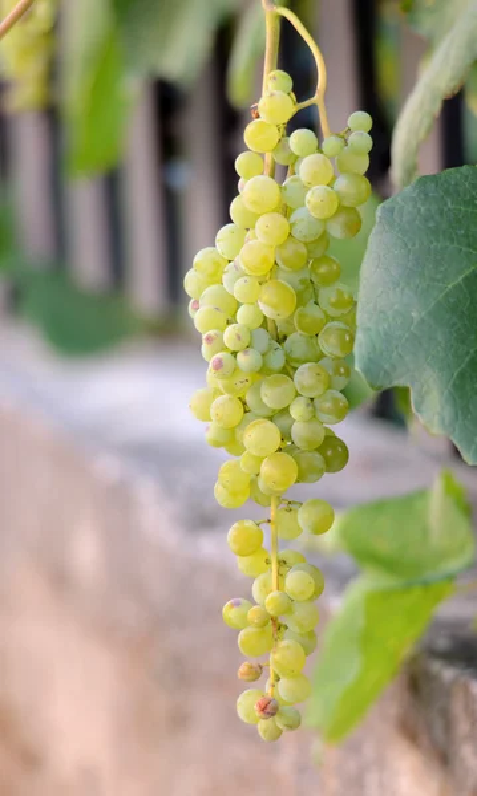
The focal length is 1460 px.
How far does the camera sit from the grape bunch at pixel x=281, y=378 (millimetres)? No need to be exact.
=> 482
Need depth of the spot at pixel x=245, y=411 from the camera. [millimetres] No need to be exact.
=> 494
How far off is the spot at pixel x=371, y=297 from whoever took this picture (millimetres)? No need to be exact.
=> 470
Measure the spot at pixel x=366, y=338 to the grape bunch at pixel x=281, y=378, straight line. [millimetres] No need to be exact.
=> 33
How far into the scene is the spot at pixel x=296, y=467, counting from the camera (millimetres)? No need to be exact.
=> 482
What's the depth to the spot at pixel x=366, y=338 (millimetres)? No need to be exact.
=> 467
